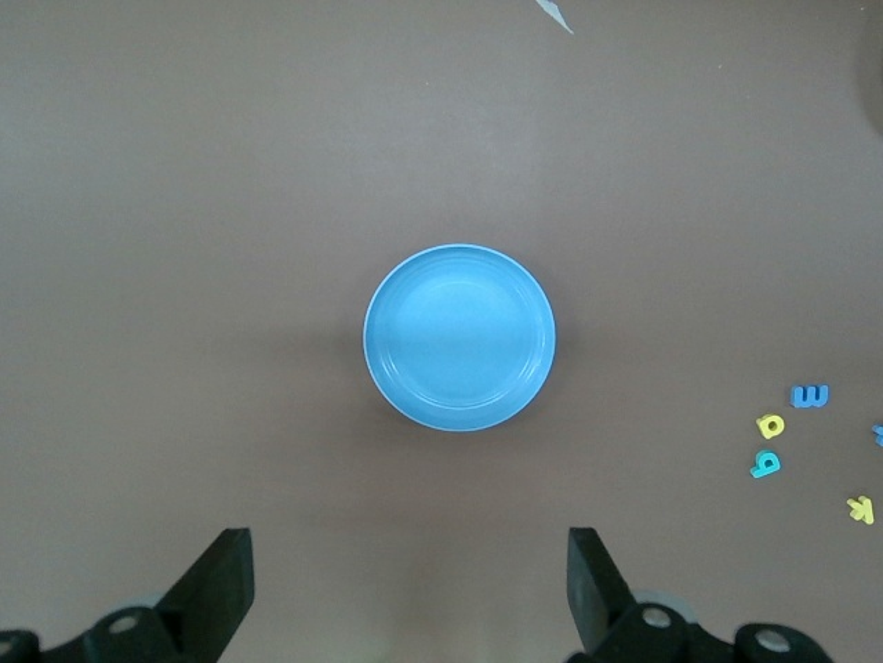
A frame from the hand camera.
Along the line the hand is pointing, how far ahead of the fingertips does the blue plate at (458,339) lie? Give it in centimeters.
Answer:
~40.9 centimeters
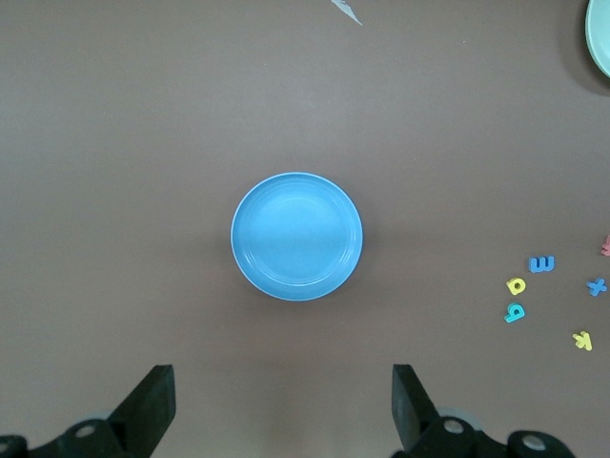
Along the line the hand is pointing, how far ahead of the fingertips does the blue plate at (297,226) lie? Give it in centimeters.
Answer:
~41.1 centimeters
